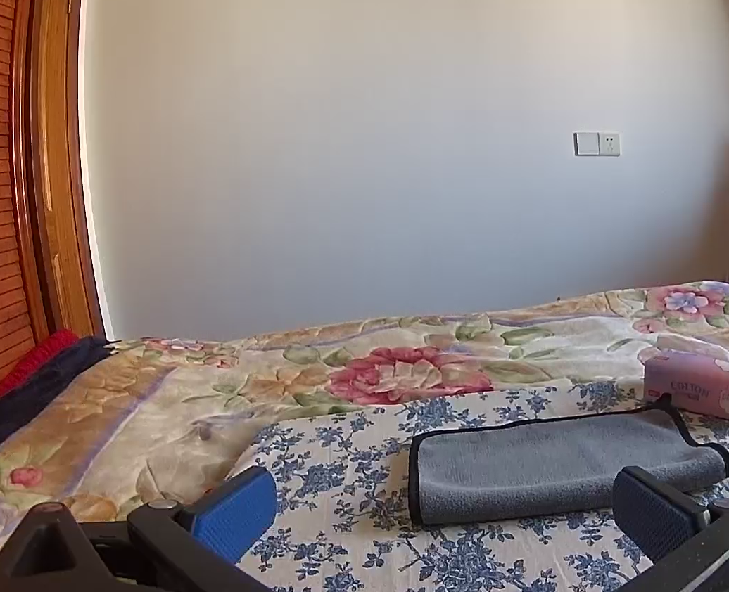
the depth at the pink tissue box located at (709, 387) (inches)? Roughly 19.8 in.
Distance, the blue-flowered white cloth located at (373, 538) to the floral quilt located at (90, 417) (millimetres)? They're about 526 mm apart.
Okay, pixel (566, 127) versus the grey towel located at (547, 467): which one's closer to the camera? The grey towel located at (547, 467), by the look of it.
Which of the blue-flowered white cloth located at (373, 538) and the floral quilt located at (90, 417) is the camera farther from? The farther one is the floral quilt.
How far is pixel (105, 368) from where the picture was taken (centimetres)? Its depth is about 88.4 cm.
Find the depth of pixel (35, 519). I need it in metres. Approximately 0.082 m.
